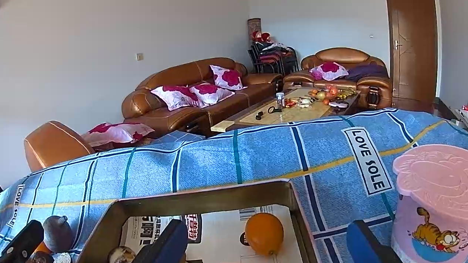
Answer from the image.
How far should the jaws open to grab the smaller orange at pixel (x=264, y=233)? 1.4 inches
I'm trying to figure out if the smaller orange at pixel (x=264, y=233) or the lidded pink cup at pixel (x=448, y=208) is closer to the camera. Which? the lidded pink cup
I need the actual distance from the smaller orange at pixel (x=264, y=233) to the lidded pink cup at pixel (x=448, y=208), not the on-screen one. 5.5 inches
